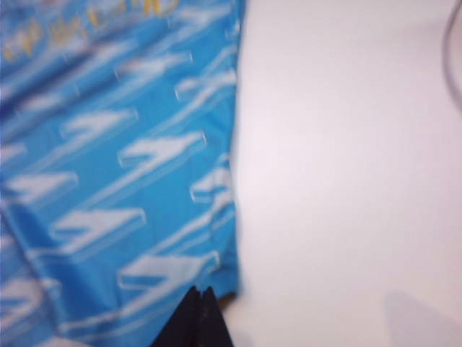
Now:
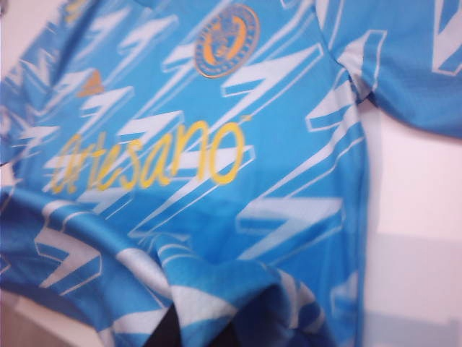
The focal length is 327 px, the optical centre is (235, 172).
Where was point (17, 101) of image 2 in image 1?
out of view
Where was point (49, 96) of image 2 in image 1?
out of view
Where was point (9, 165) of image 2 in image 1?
out of view
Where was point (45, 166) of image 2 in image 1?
out of view
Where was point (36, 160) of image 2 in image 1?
out of view
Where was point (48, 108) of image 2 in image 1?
out of view
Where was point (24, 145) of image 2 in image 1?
out of view
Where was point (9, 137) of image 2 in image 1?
out of view
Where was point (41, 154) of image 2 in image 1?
out of view
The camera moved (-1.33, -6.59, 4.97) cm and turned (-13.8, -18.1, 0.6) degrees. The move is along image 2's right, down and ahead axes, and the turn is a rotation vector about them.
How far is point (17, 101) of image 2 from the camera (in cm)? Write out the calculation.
Match in image 1: out of view, so can't triangulate
Estimated depth: about 50.4 cm
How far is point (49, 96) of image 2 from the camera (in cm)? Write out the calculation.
Match in image 1: out of view, so can't triangulate
Estimated depth: about 46.4 cm
